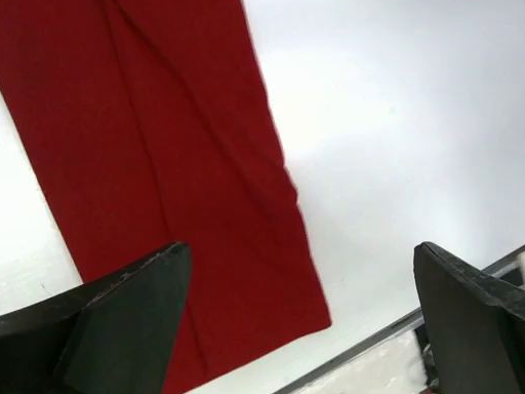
Please say whether the red cloth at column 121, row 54 lies to the right of the robot's hand. Answer yes or no. Answer: no
Still short of the red cloth after the jaws advance 120 millimeters straight ahead? Answer yes or no. Answer: yes
